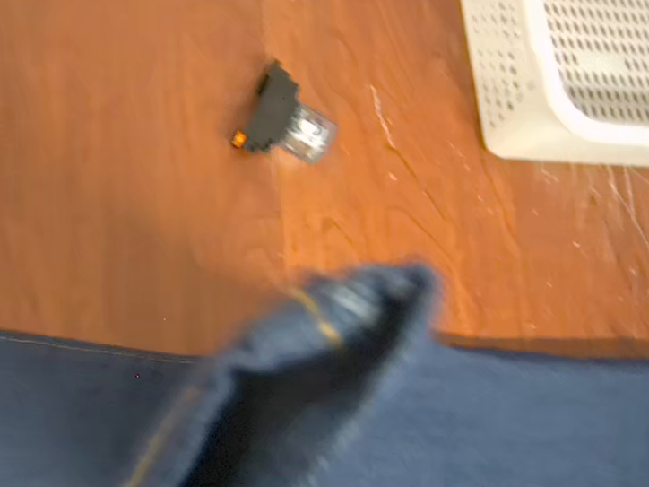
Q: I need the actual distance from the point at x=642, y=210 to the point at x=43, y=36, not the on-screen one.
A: 55.4 centimeters
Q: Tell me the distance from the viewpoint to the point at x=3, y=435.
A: 34.9 centimeters
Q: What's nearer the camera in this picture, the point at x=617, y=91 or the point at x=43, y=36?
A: the point at x=43, y=36
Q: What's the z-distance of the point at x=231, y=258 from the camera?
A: 47.0 centimeters
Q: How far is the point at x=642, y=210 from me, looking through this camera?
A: 68.0 centimeters
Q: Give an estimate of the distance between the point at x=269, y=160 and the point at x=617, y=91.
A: 36.2 centimeters
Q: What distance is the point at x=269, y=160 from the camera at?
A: 51.2 centimeters
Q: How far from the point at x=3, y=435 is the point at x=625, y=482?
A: 48.8 centimeters
